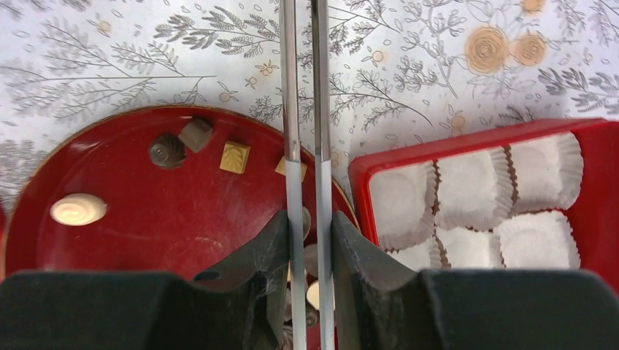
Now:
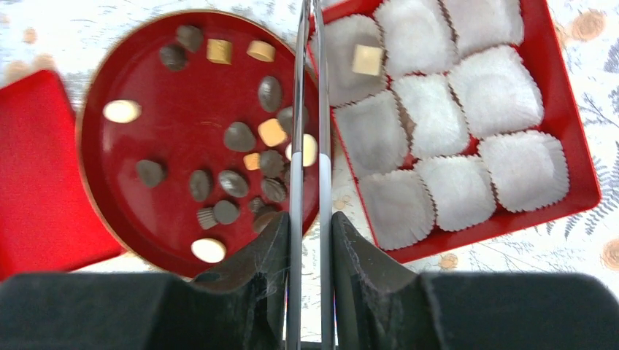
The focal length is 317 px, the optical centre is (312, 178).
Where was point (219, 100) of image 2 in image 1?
[223, 214]
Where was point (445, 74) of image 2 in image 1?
[492, 230]
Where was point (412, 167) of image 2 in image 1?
hidden
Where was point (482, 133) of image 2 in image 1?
hidden
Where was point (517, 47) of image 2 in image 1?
[566, 210]
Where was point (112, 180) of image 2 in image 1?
hidden
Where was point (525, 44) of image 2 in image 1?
[574, 209]
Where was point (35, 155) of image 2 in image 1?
out of view
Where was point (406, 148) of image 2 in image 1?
hidden
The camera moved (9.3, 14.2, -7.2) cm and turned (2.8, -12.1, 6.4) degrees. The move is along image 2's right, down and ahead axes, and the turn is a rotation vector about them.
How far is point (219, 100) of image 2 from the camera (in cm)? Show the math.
Match in image 1: (223, 214)
Lens distortion: small
Corrected for the turn = (223, 214) rotated by (-2.8, 12.1, -6.4) degrees = (297, 234)
Disparity in y = 234 - 100 = 134 px
Pixels from centre = 234 - 178 = 56 px
Depth = (focal length · move down - pixels from centre · move ahead) / disparity = (317 · 14.2 - 56 · (-7.2)) / 134 = (4501.4 - (-403.2)) / 134 = 4904.6 / 134 = 36.6 cm
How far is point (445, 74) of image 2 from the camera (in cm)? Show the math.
Match in image 1: (492, 230)
Lens distortion: small
Corrected for the turn = (492, 230) rotated by (-2.8, 12.1, -6.4) degrees = (603, 228)
Disparity in x = 603 - 445 = 158 px
Pixels from centre = 603 - 312 = 291 px
Depth = (focal length · move right - pixels from centre · move ahead) / disparity = (317 · 9.3 - 291 · (-7.2)) / 158 = (2948.1 - (-2095.2)) / 158 = 5043.3 / 158 = 31.9 cm
